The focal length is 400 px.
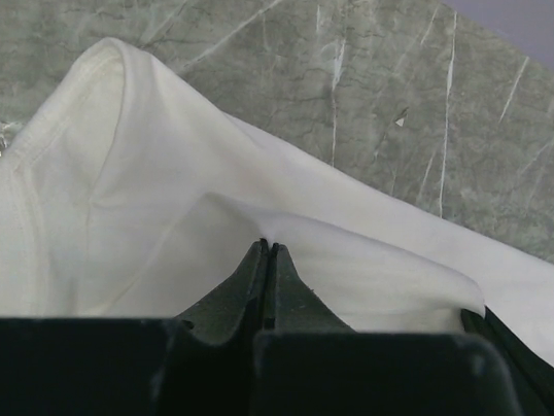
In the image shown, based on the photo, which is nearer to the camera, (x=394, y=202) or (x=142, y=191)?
(x=142, y=191)

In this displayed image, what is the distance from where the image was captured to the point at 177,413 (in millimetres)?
42

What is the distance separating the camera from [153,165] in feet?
0.641

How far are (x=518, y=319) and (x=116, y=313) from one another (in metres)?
0.334

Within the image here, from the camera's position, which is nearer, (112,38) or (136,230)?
(112,38)

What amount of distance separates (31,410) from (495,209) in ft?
1.171

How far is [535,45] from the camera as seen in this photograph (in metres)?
0.321

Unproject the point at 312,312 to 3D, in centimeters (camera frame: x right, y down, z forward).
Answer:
(0.7, 2.2, 8.5)

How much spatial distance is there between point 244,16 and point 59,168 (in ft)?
0.404

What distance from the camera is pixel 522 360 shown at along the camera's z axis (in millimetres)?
180

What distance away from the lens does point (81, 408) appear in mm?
30

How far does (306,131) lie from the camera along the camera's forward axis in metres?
0.241

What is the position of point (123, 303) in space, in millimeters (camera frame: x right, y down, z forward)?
(-74, 46, 195)

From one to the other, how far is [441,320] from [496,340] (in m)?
0.036

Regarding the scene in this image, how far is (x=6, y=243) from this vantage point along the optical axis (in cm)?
17.8

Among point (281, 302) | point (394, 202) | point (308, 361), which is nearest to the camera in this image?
point (308, 361)

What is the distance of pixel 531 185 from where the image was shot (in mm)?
346

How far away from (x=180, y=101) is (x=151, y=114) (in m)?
0.015

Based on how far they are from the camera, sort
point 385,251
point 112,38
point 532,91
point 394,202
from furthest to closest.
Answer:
point 532,91, point 394,202, point 385,251, point 112,38

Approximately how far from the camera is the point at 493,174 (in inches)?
12.66

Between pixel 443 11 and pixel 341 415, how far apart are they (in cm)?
31.9

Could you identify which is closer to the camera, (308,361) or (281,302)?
(308,361)

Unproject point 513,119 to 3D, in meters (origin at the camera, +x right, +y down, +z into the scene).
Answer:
(0.197, -0.073, 0.328)
